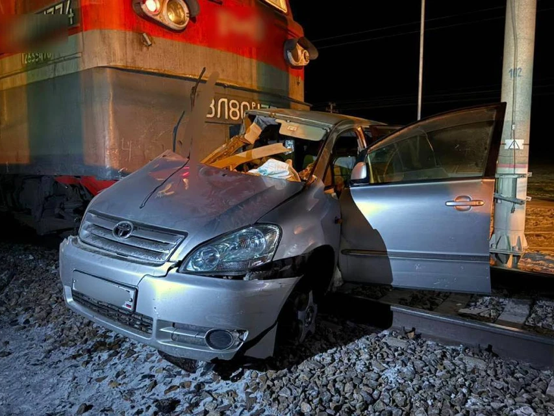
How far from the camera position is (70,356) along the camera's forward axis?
304cm

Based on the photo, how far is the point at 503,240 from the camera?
201 inches

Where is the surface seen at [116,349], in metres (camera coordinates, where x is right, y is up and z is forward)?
(-1.14, -1.00, 3.14)

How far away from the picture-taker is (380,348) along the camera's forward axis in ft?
10.1

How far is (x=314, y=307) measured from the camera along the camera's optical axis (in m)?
3.03

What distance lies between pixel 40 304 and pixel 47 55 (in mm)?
2514

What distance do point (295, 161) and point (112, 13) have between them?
2.22m

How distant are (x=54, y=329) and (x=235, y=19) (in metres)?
3.72

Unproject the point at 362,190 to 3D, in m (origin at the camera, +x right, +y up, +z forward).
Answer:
(0.69, 0.14, 3.49)

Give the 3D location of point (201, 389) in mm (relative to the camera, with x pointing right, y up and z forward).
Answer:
(-452, -1092, 2643)

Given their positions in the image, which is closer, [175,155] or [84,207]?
[175,155]

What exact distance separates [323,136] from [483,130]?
128 cm

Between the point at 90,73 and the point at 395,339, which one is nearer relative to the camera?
the point at 395,339

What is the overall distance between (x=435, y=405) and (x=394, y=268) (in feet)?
3.86

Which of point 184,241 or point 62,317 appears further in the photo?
point 62,317

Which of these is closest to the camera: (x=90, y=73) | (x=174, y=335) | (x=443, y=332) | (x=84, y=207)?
(x=174, y=335)

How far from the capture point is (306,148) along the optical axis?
4587 mm

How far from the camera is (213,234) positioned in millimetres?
2488

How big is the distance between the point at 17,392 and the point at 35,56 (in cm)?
359

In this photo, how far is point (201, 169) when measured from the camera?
336 cm

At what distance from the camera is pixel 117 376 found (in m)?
2.80

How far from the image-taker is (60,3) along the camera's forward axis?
4361 millimetres

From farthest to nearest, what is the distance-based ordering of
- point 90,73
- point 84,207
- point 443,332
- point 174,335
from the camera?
1. point 84,207
2. point 90,73
3. point 443,332
4. point 174,335
